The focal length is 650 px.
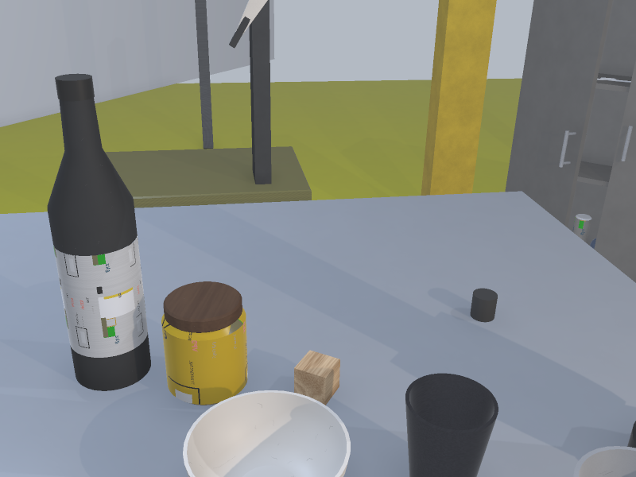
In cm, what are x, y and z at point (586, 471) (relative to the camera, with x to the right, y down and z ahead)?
(17.9, 15.5, 43.5)

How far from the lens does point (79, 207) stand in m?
0.569

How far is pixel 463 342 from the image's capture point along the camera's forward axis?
2.423ft

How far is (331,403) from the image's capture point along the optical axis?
0.638 m

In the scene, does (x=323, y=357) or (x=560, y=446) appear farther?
(x=323, y=357)

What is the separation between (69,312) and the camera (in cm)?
62.0

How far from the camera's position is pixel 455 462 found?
491 millimetres

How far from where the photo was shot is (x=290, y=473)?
1.802 feet

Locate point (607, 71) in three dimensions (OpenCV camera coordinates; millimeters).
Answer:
(949, -548, 2139)

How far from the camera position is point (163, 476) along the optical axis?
549mm

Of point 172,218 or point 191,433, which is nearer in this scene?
point 191,433

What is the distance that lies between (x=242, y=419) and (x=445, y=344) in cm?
26.9

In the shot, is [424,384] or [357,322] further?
[357,322]

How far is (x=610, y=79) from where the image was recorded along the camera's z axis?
2041 mm

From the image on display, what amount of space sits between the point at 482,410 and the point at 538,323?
0.951 ft

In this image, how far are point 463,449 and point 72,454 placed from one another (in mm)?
335

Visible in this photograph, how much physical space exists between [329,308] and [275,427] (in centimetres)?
24.4
